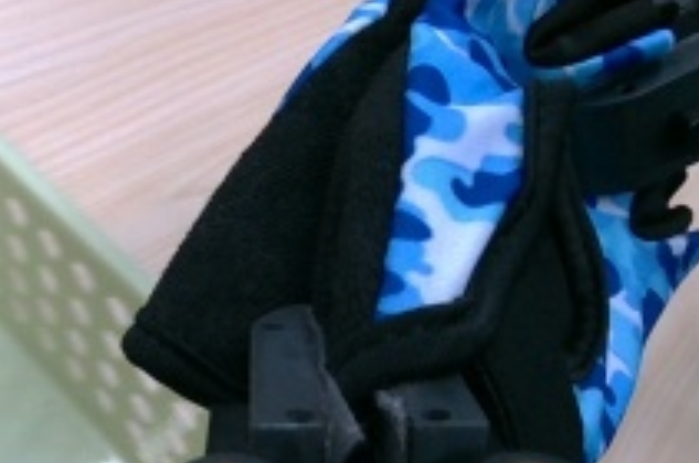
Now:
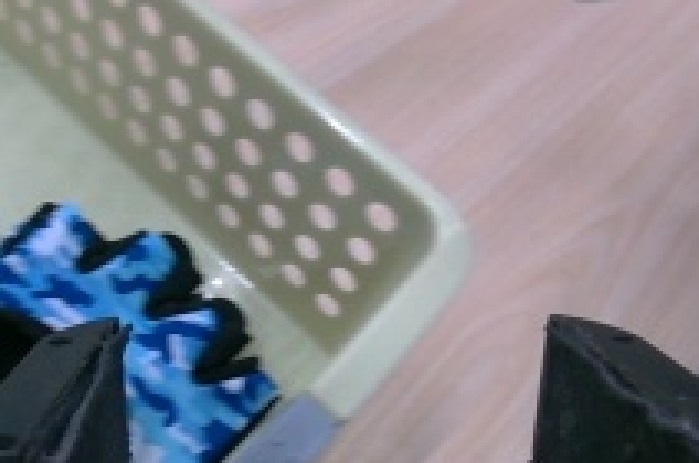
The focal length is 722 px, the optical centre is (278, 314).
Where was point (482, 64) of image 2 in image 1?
hidden
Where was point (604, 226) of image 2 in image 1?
hidden
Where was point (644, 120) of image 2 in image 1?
hidden
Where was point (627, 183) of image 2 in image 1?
hidden
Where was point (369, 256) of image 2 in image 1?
out of view
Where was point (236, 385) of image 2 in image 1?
out of view
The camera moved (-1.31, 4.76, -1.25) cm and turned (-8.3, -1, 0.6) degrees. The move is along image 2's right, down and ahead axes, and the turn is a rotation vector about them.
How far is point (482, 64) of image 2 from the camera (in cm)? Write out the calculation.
In image 1: hidden, so can't triangulate
Depth: about 34.6 cm
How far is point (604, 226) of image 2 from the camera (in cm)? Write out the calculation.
In image 1: hidden, so can't triangulate
Depth: about 31.1 cm
